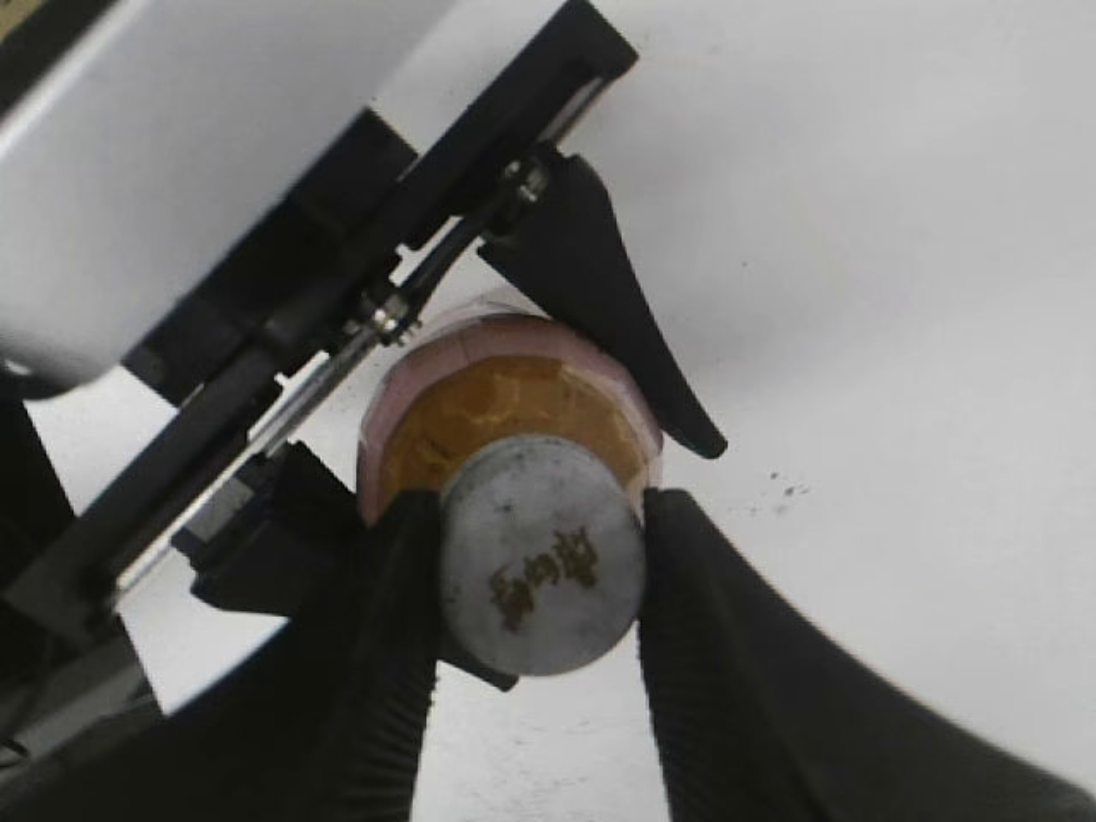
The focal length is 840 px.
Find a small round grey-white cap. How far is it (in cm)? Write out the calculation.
Pixel: (542, 535)
Edges: (543, 435), (543, 673)
Apparent size = 673 − 435 = 238 px
True size ≈ 3.1 cm
Depth = focal length × true size ÷ apparent size = 840 × 3.1 ÷ 238 = 10.9 cm
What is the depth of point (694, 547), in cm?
9.8
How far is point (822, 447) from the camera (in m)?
0.343
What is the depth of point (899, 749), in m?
0.063
